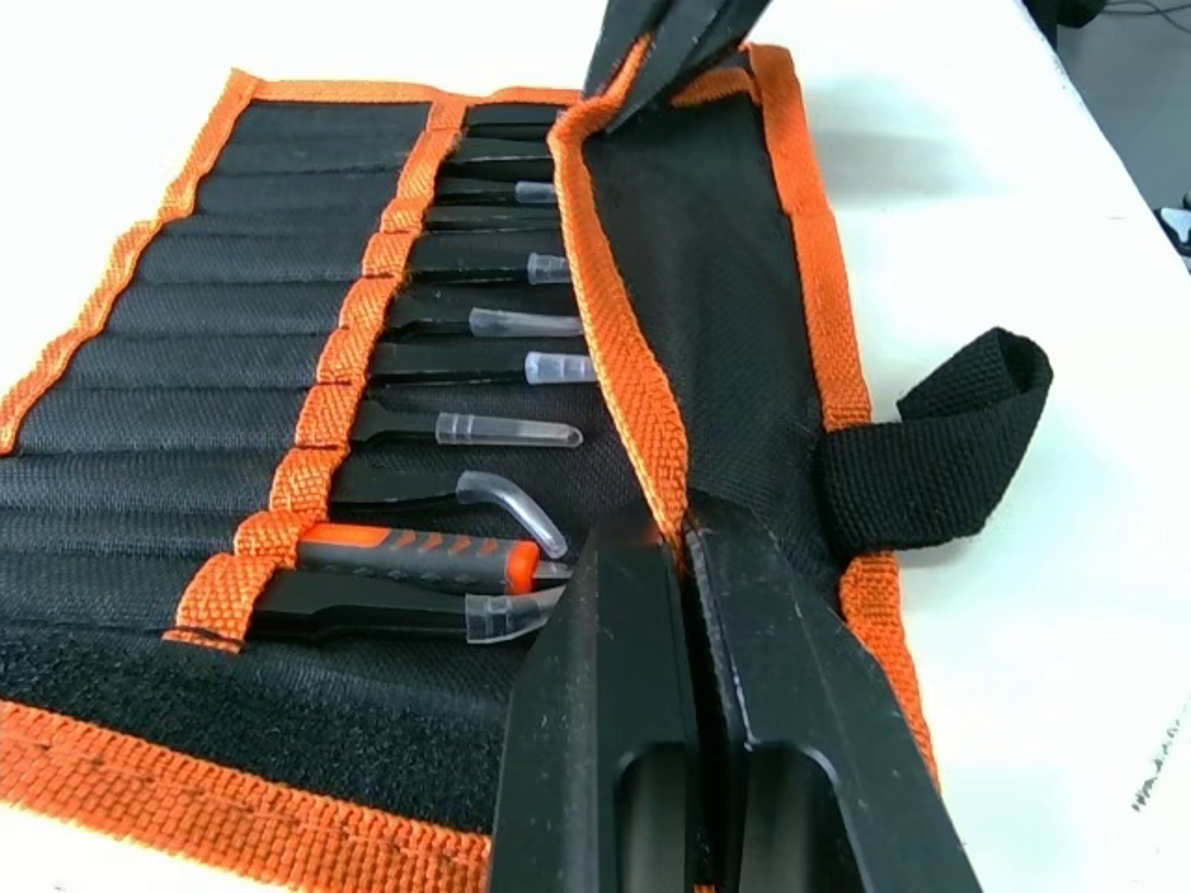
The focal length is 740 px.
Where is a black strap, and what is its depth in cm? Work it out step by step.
Position in the image: (938, 438)
Edge pixels: (830, 528), (1049, 390)
Span in pixels = √((1049 - 830)² + (528 - 390)²) = 259 px
Actual span ≈ 4.3 cm
Depth = focal length × actual span / span in pixels = 740 × 4.3 / 259 = 12.3 cm
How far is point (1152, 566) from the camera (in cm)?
12.8
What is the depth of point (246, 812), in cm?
9.0
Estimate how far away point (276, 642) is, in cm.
10.7
